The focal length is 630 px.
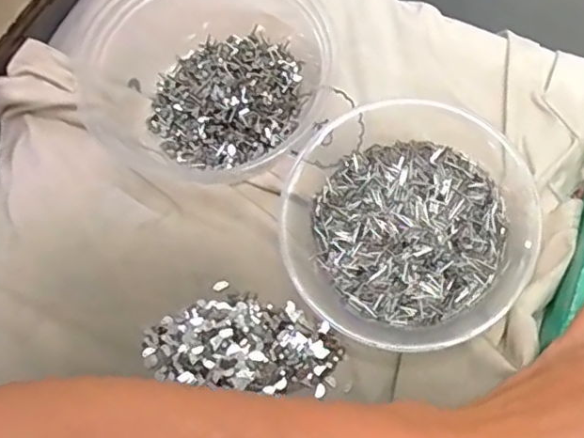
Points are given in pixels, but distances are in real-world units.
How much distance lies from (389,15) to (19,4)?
22.0 centimetres

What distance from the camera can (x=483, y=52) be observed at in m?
0.371

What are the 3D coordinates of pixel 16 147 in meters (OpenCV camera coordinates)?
(-0.163, -0.043, 0.384)

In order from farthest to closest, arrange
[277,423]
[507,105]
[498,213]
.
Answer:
1. [507,105]
2. [498,213]
3. [277,423]

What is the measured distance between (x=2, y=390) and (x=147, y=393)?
62 mm

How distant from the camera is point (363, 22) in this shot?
0.382 m

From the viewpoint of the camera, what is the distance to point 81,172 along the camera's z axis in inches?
14.55

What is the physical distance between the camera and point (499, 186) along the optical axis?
12.10 inches

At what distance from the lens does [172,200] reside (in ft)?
1.188

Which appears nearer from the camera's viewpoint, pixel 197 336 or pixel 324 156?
pixel 197 336

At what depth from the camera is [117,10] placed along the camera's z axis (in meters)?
0.345

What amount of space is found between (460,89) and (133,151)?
19.6cm

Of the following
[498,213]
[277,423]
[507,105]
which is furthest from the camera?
[507,105]

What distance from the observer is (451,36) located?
37.6 centimetres

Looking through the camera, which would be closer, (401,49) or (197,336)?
(197,336)

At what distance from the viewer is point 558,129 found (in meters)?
0.341

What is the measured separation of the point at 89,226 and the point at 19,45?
4.74 inches

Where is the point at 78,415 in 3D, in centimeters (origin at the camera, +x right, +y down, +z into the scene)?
(-8.0, 7.4, 24.7)

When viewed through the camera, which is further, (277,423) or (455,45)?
(455,45)

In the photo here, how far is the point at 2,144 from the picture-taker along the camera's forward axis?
39.6cm

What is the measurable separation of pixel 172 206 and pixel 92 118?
7.6cm

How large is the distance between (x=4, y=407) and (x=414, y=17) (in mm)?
300

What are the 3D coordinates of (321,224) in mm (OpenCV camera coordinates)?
(15, 2, 322)
